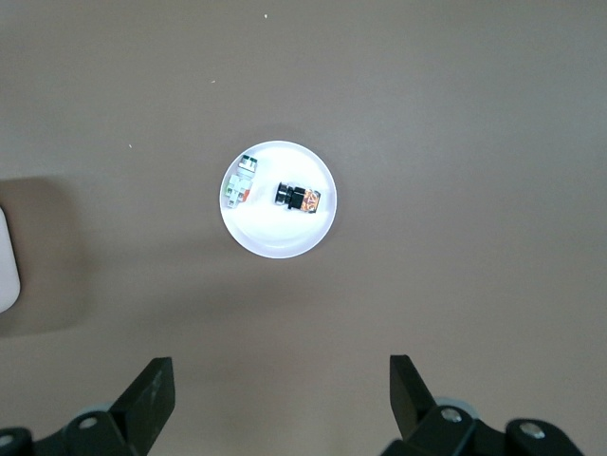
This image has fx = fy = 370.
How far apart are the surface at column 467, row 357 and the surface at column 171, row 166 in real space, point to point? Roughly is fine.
Around 59 cm.
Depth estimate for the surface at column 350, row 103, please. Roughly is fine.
Around 58 cm.
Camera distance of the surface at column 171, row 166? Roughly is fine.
Around 59 cm.
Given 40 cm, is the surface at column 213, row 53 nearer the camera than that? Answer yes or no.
No.
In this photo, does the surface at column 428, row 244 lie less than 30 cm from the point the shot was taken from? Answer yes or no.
No.
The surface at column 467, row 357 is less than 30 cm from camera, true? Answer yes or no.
No.
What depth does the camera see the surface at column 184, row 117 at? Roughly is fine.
Around 58 cm.
